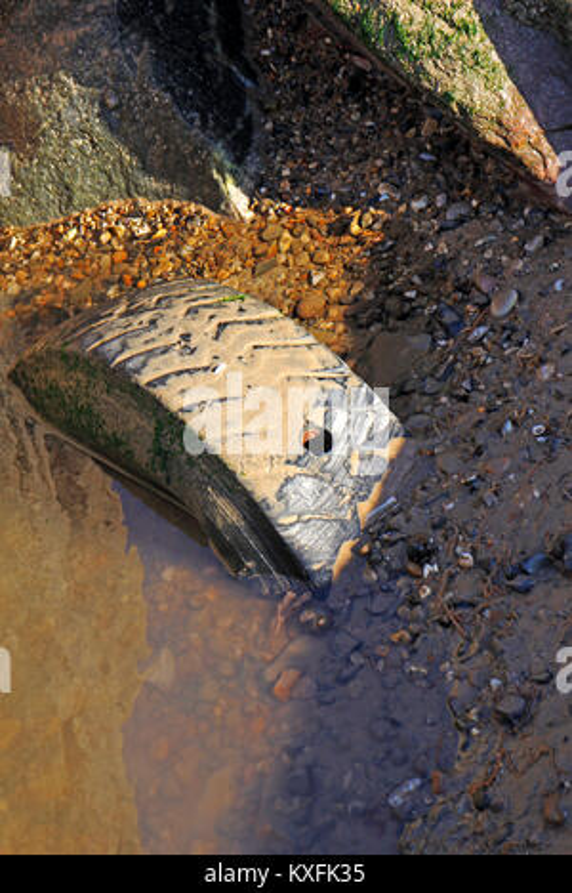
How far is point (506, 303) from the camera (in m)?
3.447
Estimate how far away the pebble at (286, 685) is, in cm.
292.4
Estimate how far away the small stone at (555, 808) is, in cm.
236.1
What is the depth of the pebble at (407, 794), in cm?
265.4
